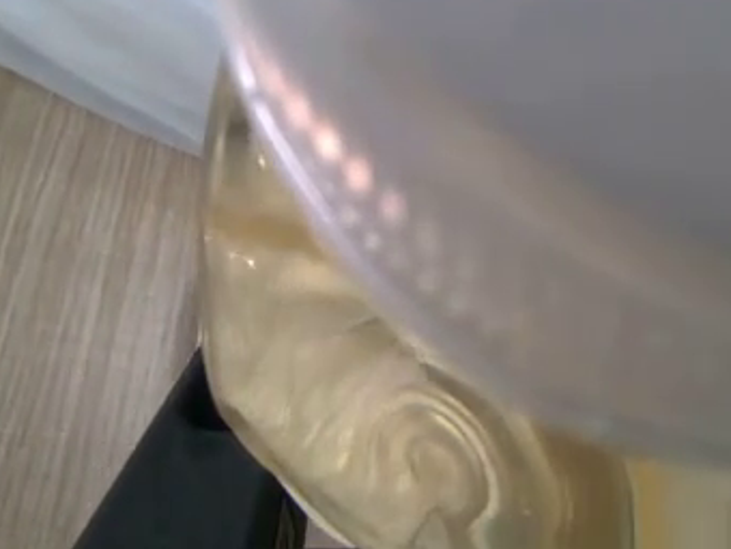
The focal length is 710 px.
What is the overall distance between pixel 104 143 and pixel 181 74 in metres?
0.046

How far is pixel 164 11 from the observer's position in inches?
10.40

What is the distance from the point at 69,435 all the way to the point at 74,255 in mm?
68

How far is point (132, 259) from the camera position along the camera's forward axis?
276 mm

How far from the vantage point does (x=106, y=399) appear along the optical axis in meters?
0.245

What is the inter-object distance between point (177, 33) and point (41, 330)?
11.7 cm

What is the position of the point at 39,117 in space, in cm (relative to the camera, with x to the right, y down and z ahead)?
(-12.8, -6.3, 29.3)

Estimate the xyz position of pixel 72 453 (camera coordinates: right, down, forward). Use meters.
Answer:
(-0.090, 0.055, 0.232)

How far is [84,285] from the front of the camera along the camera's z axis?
0.263 meters

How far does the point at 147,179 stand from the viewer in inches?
11.76

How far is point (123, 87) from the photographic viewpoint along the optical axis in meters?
0.292

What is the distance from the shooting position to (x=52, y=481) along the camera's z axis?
22.5 cm

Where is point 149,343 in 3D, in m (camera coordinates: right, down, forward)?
(-0.076, 0.024, 0.262)

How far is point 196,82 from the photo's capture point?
28.5cm

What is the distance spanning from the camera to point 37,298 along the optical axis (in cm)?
25.3

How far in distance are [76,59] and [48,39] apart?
1.1 centimetres
